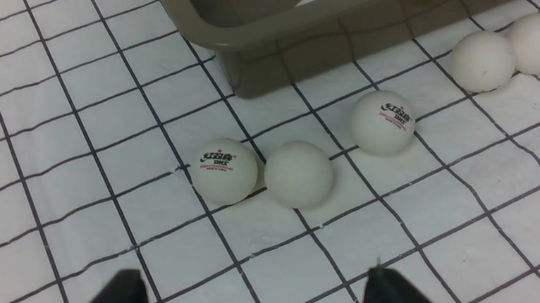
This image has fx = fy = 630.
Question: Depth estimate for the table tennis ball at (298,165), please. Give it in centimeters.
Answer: ~35.7 centimeters

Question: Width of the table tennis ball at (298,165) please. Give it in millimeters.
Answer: ~40 millimeters

